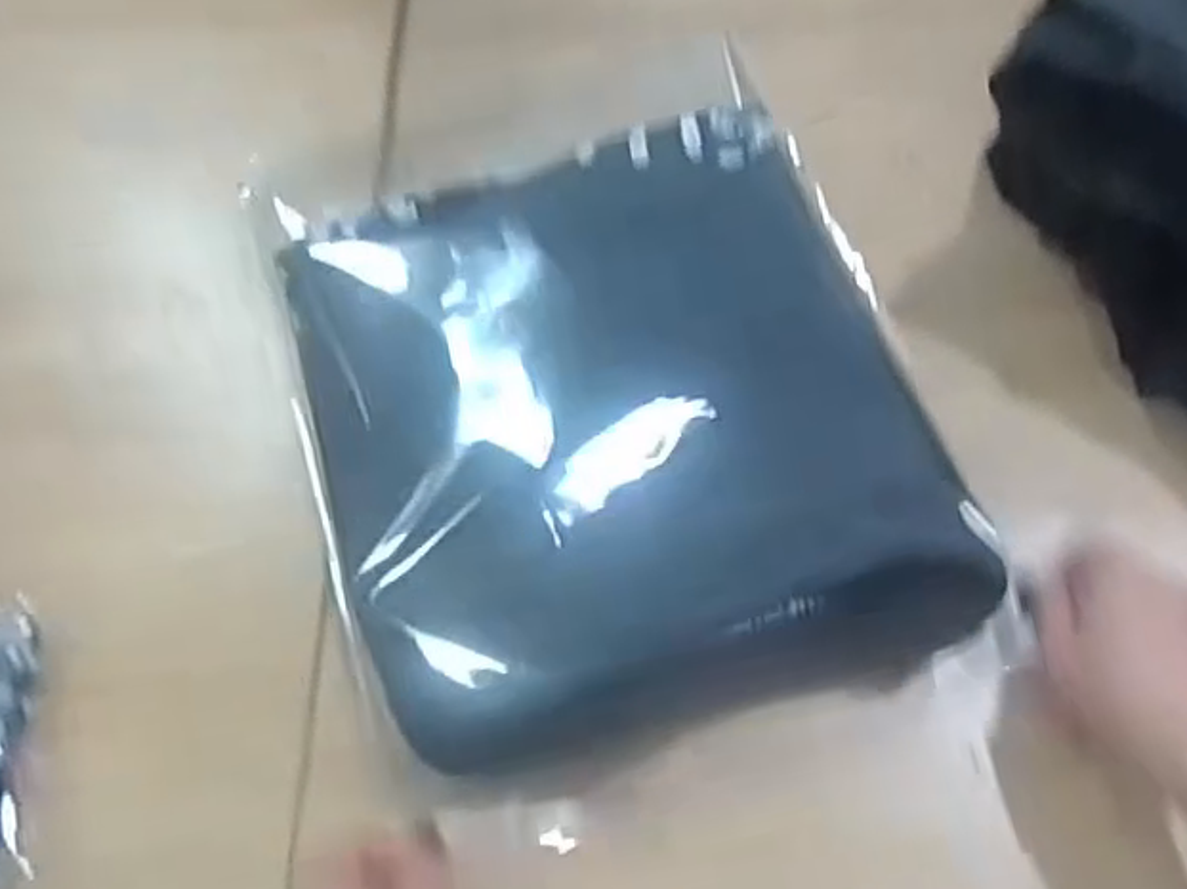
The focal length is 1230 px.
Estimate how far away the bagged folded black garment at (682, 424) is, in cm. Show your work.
Edge pixels: (334, 610), (934, 418)
Real span ≈ 30.5 cm
Span in the image = sqrt((934 - 334)^2 + (610 - 418)^2) = 630 px
Distance from the camera = focal length * real span / span in the image = 1230 * 30.5 / 630 = 59.5 cm
